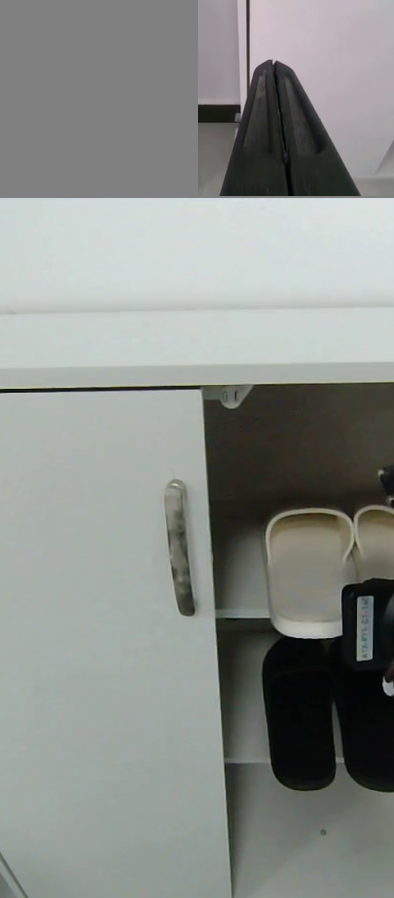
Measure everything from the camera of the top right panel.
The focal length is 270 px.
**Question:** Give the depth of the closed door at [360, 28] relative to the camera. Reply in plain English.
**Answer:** About 0.296 m.

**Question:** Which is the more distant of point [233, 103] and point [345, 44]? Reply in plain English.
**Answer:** Probably point [233, 103].

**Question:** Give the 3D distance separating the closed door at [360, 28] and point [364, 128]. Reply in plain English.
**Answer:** Somewhere around 0.172 m.

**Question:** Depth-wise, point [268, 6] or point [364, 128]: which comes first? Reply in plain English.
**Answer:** Going with point [268, 6].

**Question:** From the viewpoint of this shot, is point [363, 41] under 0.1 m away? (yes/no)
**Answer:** No

